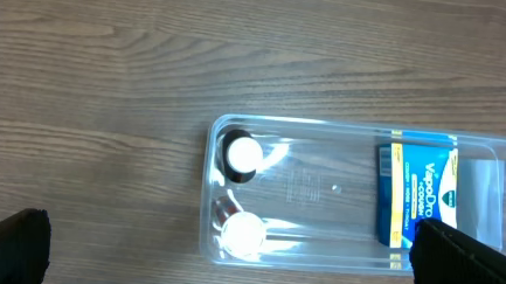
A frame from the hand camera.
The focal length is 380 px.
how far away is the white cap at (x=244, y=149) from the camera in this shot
32.1 centimeters

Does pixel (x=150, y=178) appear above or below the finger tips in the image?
above

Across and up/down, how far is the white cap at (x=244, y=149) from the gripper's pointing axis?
1.3 centimeters to the right, 10.9 centimeters down

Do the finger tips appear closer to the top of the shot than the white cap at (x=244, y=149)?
no

